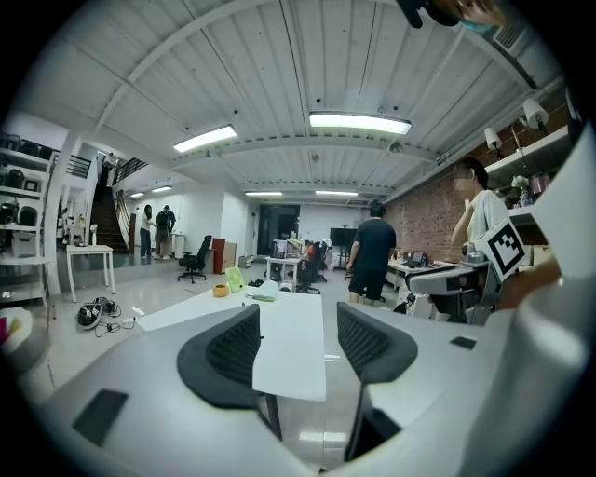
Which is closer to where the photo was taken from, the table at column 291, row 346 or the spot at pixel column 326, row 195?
the table at column 291, row 346

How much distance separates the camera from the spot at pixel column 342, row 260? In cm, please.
roughly 500.1cm

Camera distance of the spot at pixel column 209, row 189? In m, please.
roughly 3.696m

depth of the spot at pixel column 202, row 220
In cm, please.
roughly 366.5cm

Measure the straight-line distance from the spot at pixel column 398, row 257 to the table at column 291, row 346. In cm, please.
roughly 384.1cm

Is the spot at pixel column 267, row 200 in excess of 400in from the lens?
no

